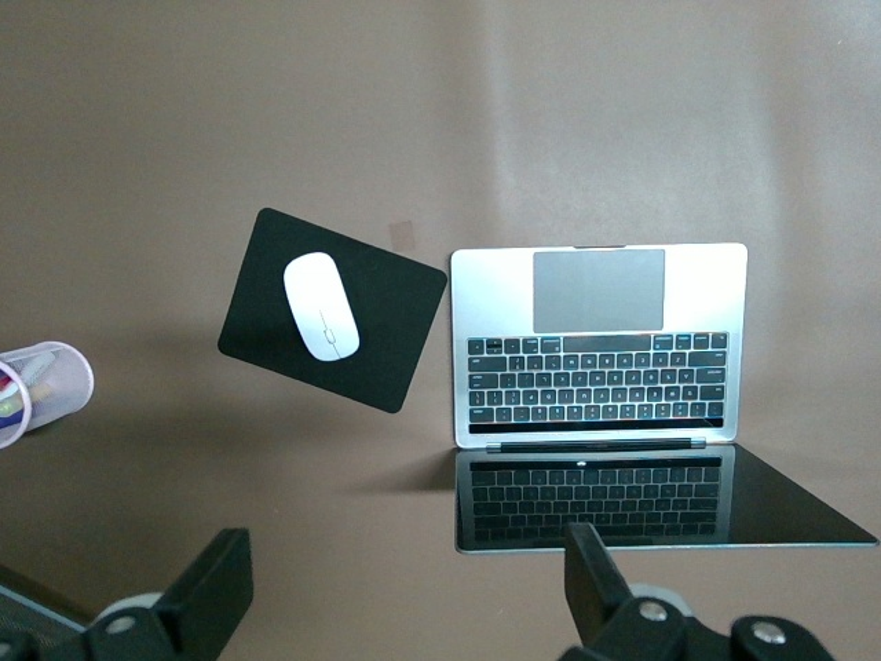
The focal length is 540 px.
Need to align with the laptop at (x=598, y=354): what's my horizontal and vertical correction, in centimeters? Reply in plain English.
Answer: Jog 16.9 cm right and 0.9 cm up.
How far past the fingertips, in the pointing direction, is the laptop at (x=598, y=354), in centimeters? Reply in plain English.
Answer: About 39.4 cm.
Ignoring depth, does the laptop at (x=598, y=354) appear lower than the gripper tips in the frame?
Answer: No.
